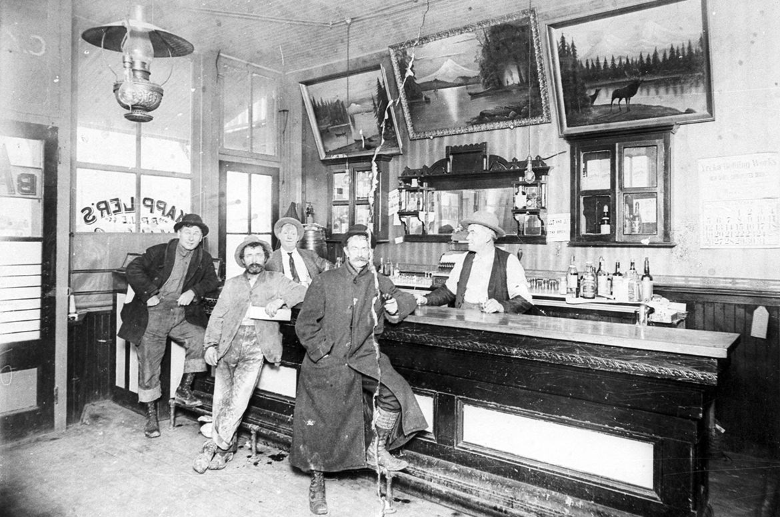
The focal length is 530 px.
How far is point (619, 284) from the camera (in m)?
4.504
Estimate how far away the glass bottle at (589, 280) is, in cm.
470.3
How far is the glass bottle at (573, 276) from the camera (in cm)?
477.7
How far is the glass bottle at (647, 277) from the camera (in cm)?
446.5
